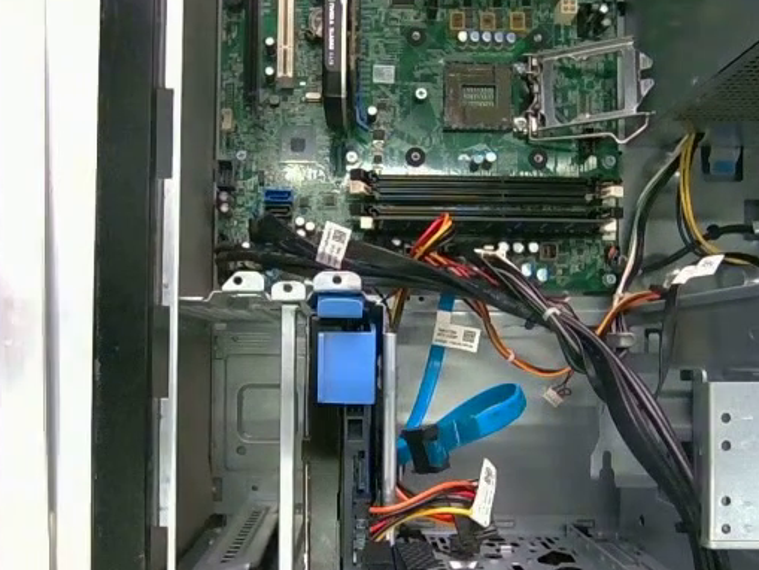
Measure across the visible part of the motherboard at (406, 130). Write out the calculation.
Physical size: about 23.3 cm
Endpoints: (220, 127), (618, 135)
Size in pixels = sqrt((618 - 220)^2 + (135 - 127)^2) = 398 px
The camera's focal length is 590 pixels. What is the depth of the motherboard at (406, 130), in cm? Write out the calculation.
Distance from the camera = focal length * physical size / size in pixels = 590 * 23.3 / 398 = 34.5 cm
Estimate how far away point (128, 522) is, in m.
0.197
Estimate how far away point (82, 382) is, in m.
0.374
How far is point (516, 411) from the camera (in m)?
0.231
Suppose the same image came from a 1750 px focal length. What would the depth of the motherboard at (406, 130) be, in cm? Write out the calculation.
Distance from the camera = focal length * physical size / size in pixels = 1750 * 23.3 / 398 = 102.4 cm
